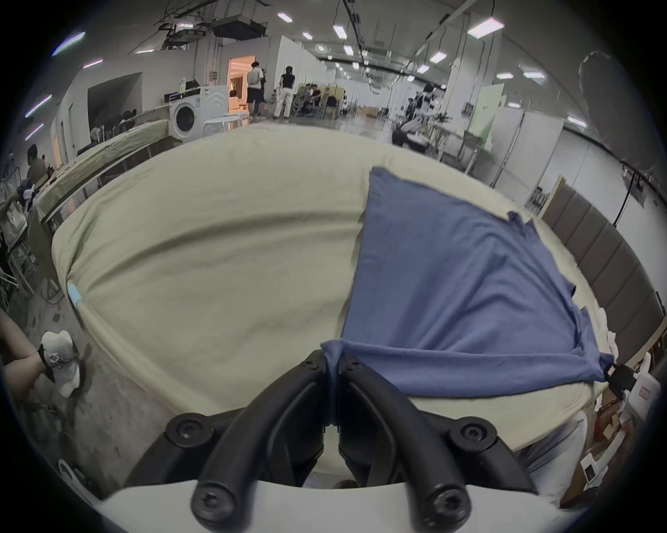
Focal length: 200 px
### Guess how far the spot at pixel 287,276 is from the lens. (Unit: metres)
0.176 metres

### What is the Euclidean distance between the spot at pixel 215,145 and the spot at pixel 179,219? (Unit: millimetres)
468 millimetres

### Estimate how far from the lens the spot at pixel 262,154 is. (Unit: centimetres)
41.9 centimetres

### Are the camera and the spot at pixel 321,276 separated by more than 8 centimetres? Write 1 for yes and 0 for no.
1

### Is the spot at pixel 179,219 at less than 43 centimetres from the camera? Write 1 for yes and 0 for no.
1

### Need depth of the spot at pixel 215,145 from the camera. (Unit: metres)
0.484 metres

